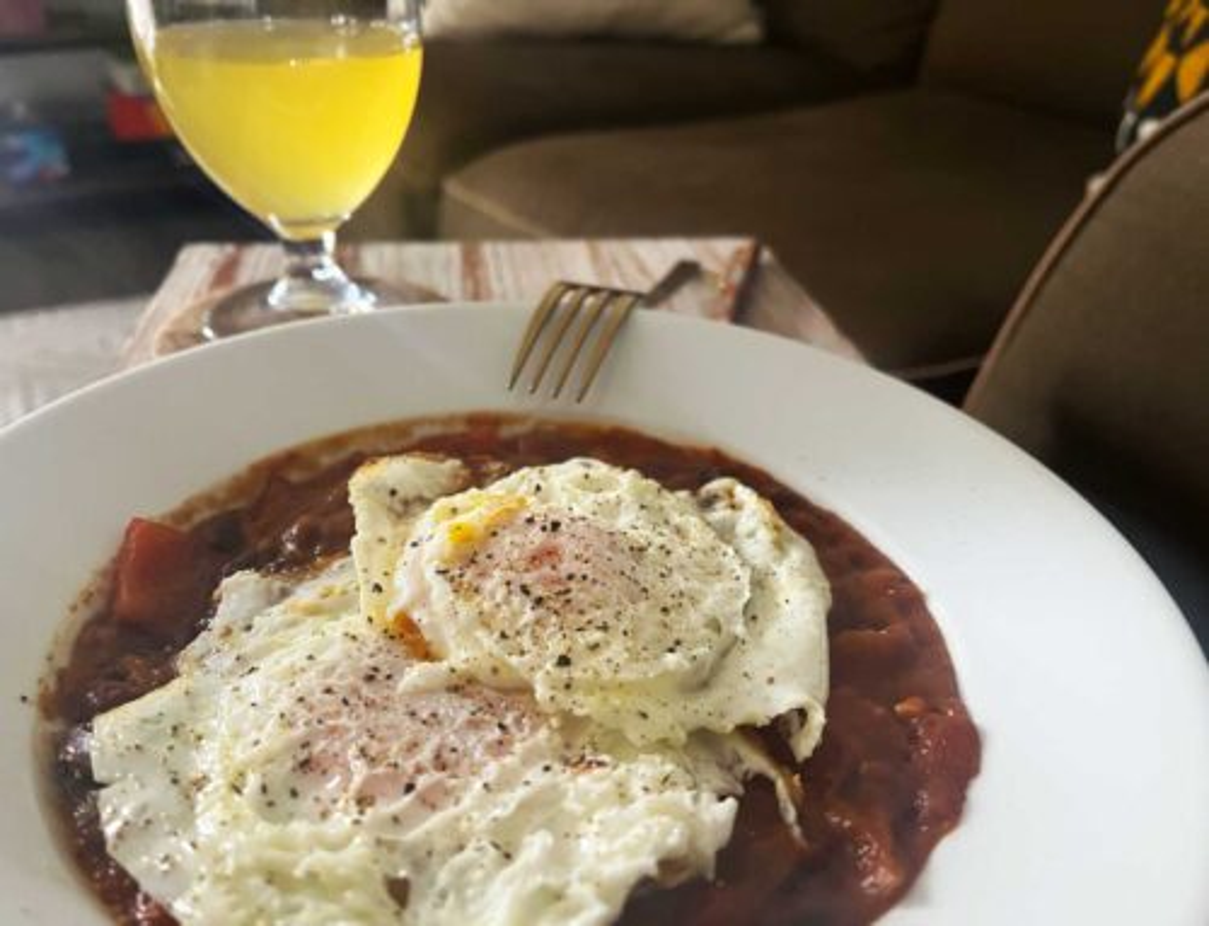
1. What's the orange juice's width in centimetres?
roughly 6.9 cm
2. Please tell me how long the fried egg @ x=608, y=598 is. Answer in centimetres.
roughly 10.5 cm
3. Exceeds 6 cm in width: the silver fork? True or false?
false
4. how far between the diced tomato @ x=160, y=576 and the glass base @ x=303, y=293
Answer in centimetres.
roughly 14.2 cm
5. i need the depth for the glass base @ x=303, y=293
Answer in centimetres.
roughly 54.5 cm
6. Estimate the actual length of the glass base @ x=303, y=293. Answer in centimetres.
roughly 6.7 cm
